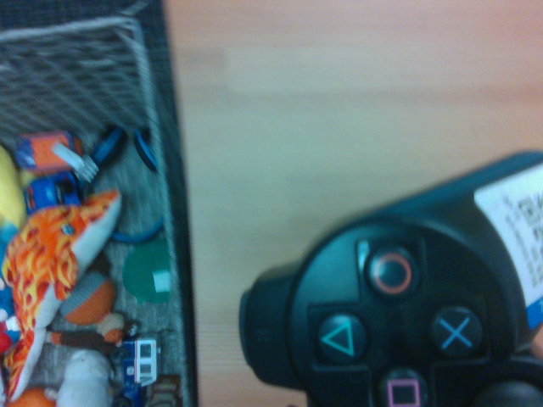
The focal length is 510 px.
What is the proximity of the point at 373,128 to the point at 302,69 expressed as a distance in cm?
5.7

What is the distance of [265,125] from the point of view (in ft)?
1.04

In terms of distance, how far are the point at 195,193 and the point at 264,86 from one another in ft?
0.26

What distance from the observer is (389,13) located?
1.054 ft

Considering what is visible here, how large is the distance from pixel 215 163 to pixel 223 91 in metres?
0.04

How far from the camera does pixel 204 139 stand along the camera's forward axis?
0.32 meters

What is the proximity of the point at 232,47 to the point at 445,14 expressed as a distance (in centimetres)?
13.4

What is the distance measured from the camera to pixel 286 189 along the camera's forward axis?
1.039ft

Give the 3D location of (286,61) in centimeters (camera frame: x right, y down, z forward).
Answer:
(0.8, -8.5, 31.8)

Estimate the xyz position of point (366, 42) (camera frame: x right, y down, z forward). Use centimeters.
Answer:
(5.8, -9.7, 32.0)

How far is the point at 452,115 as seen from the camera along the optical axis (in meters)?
0.32

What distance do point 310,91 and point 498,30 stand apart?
4.84 inches

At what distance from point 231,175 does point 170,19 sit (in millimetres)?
103

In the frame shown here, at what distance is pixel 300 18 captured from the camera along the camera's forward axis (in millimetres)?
319

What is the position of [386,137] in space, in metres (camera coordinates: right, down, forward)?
(0.070, -0.038, 0.319)

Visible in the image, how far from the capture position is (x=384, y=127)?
0.32m

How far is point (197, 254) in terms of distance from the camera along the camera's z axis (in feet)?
1.03

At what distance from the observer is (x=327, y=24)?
32.0 centimetres
